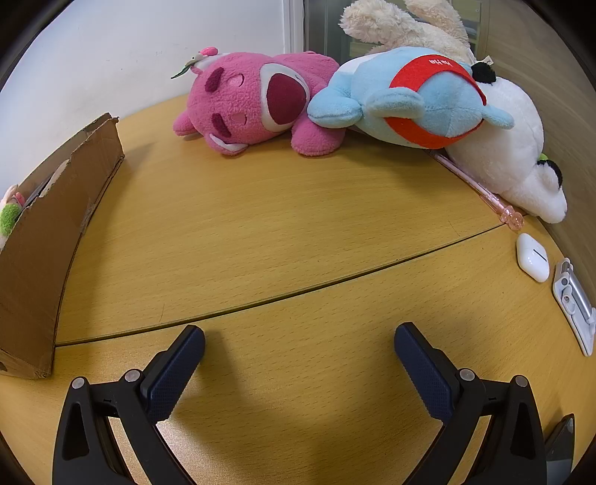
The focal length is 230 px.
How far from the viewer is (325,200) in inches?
6.93

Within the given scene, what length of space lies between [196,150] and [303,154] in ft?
0.451

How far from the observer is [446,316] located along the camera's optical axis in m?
0.115

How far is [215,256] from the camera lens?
0.473 feet

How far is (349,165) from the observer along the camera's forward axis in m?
0.209

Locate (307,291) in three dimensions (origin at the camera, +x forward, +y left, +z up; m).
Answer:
(0.129, -0.005, -0.019)

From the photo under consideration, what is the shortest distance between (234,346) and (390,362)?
8.1 centimetres

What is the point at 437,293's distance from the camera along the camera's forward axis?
0.125m

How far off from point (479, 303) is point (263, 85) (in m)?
0.252

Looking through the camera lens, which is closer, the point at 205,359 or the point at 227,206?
the point at 205,359

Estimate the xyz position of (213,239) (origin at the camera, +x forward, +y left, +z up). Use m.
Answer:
(0.153, 0.060, 0.013)

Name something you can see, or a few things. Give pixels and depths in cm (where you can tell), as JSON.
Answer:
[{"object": "earbud case", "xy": [532, 257]}, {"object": "blue plush", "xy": [406, 100], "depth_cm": 10.9}, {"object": "wooden table", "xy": [260, 231], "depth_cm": 15.7}, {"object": "pink plush", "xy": [253, 100], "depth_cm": 17.2}, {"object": "white plush", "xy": [517, 164]}, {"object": "pink pen", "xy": [480, 188], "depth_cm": 18.3}]

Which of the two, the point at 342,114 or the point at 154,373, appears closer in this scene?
the point at 154,373

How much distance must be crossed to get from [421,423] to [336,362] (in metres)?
0.058

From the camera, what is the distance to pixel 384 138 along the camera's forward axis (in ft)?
0.531

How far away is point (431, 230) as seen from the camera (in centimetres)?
15.7

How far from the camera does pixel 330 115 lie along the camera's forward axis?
0.167 meters
